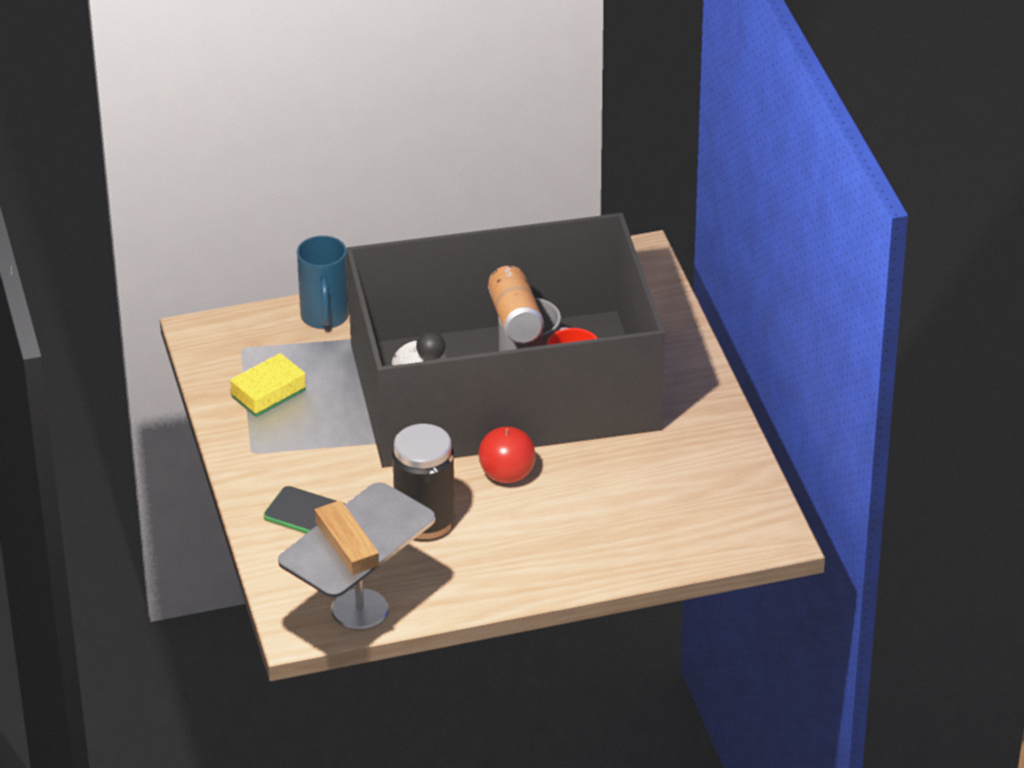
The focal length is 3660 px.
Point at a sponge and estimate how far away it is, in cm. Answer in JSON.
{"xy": [268, 385], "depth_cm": 491.2}
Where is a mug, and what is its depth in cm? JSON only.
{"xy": [323, 282], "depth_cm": 497.8}
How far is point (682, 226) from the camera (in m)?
6.693
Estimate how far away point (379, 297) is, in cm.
497.6
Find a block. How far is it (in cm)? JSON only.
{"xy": [347, 537], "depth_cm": 450.9}
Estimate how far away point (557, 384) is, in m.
4.799
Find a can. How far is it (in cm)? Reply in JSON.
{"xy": [515, 304], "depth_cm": 481.8}
